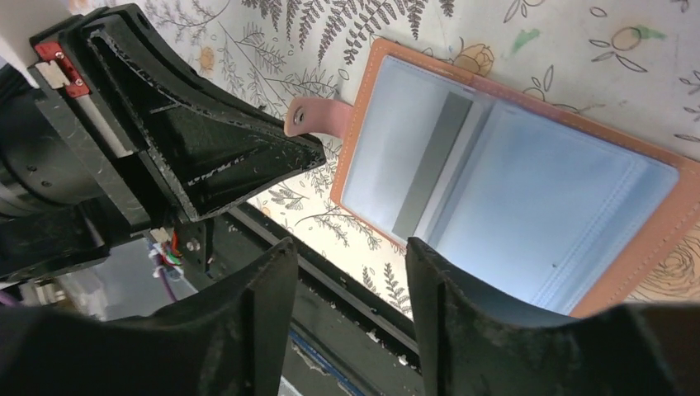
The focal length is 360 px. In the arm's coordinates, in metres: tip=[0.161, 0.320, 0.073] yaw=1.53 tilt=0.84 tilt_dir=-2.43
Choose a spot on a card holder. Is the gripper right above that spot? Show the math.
Card holder: pixel (550, 201)
Where the gripper would land: (420, 208)
Gap right in the image ≈ 0.062 m
Gap up in the image ≈ 0.016 m
Image right, in the arm's axes = (cos(yaw), sin(yaw)) = (cos(1.53), sin(1.53)) = (0.041, 0.999)
Image up, in the arm's axes = (-sin(yaw), cos(yaw)) = (-0.999, 0.041)
Move = gap right * image right + gap up * image up = 0.062 * (0.041, 0.999) + 0.016 * (-0.999, 0.041) = (-0.013, 0.063) m
Goal = tip + move = (0.161, 0.320) + (-0.013, 0.063) = (0.148, 0.383) m
Length of the move = sqrt((-0.013)^2 + 0.063^2) = 0.064 m
Lined up (within 0.02 m)? 0.064 >= 0.02, so no
